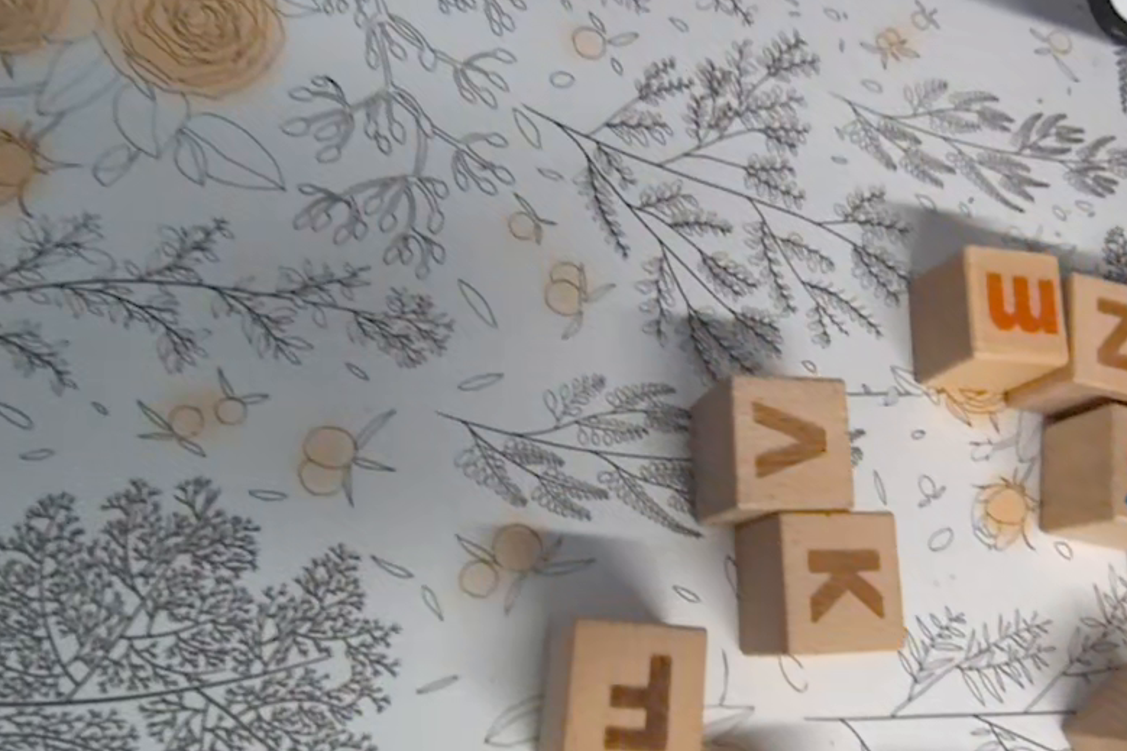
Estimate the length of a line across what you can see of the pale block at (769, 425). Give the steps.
Actual span ≈ 2.9 cm
Edge pixels: (768, 377), (773, 512)
Apparent span = √((773 − 768)² + (512 − 377)²) = 135 px
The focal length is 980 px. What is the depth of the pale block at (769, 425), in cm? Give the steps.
Depth = focal length × actual span / apparent span = 980 × 2.9 / 135 = 21.1 cm
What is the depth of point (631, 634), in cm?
20.4
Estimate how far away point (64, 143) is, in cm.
22.0
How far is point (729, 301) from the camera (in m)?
0.26
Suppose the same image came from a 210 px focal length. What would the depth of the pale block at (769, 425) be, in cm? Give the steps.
Depth = focal length × actual span / apparent span = 210 × 2.9 / 135 = 4.5 cm
